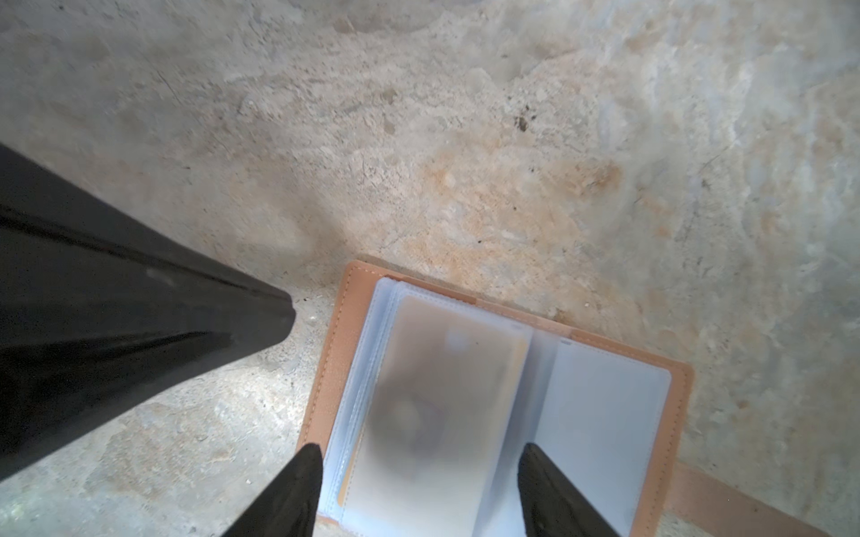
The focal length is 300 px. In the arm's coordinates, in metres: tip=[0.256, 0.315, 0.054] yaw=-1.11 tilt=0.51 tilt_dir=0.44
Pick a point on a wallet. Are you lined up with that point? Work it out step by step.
Wallet: pixel (452, 377)
Where the gripper would land: (410, 424)
Gap right in the picture: about 0.018 m
Gap up in the picture: about 0.018 m
Picture right, in the arm's axes = (cos(yaw), sin(yaw)) = (cos(-1.11), sin(-1.11)) = (0.445, -0.896)
Picture up, in the arm's axes = (-sin(yaw), cos(yaw)) = (0.896, 0.445)
Move = gap right * picture right + gap up * picture up = 0.018 * (0.445, -0.896) + 0.018 * (0.896, 0.445) = (0.024, -0.008) m
Goal = tip + move = (0.256, 0.315) + (0.024, -0.008) = (0.280, 0.307) m
Length of the move = sqrt(0.024^2 + (-0.008)^2) = 0.025 m
Lined up (within 0.02 m)? 0.025 >= 0.02, so no
